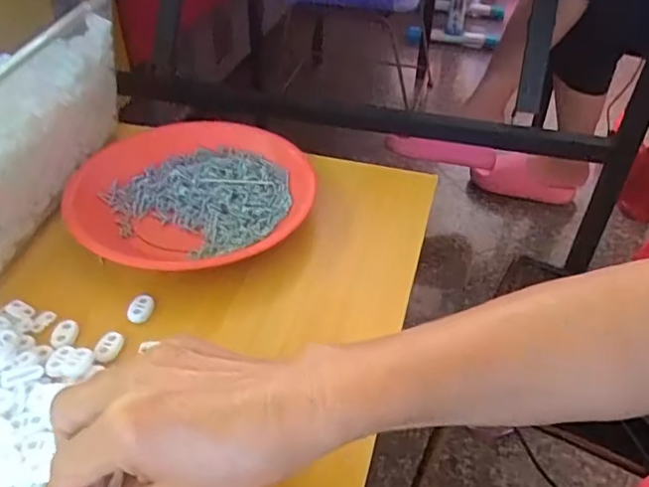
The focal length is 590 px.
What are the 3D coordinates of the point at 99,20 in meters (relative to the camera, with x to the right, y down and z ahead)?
(-0.197, -0.195, 0.515)

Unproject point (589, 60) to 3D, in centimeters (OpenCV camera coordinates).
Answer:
(50.5, -34.8, 111.9)

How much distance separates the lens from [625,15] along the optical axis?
1037 millimetres

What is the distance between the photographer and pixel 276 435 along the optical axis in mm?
252

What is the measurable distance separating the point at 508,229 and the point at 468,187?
0.153 metres

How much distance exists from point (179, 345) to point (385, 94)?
1758 millimetres

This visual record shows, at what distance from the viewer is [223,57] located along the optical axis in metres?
1.657

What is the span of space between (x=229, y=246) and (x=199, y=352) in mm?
156

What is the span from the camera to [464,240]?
4.224ft

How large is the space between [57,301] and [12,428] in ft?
0.451

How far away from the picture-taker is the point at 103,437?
0.828 ft

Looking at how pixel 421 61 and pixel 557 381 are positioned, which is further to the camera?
pixel 421 61

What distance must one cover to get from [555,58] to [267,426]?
3.379 feet

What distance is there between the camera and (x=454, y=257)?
1.238m

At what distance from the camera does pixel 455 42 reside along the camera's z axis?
2002mm

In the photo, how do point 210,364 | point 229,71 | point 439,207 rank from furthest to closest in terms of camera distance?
point 229,71, point 439,207, point 210,364

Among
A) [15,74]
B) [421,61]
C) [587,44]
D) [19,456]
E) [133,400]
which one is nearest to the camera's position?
[133,400]

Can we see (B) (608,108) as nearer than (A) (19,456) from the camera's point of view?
No

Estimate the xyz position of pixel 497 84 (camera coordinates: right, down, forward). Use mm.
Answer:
(371, -339, 1259)

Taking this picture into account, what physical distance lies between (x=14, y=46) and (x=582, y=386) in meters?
0.592

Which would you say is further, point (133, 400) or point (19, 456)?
point (19, 456)

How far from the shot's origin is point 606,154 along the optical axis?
0.688 meters

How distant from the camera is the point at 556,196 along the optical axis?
1.344m
